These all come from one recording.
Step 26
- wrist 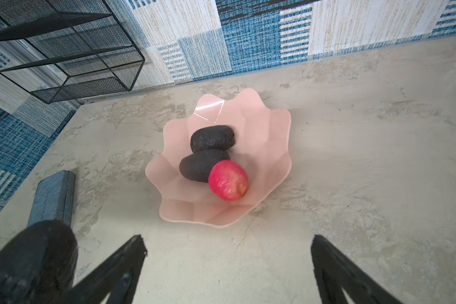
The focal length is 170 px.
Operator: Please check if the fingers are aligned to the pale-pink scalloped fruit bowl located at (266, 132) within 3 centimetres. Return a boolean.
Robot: false
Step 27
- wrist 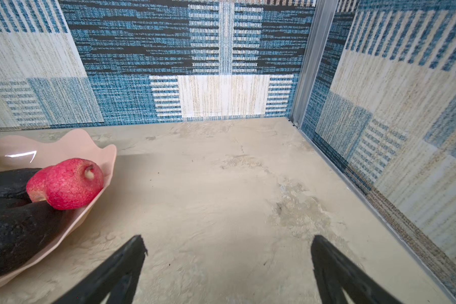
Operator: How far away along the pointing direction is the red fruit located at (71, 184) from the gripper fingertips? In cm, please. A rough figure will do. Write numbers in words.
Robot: nine centimetres
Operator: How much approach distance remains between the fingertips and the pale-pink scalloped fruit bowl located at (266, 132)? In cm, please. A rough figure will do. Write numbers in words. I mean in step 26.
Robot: twenty-three centimetres
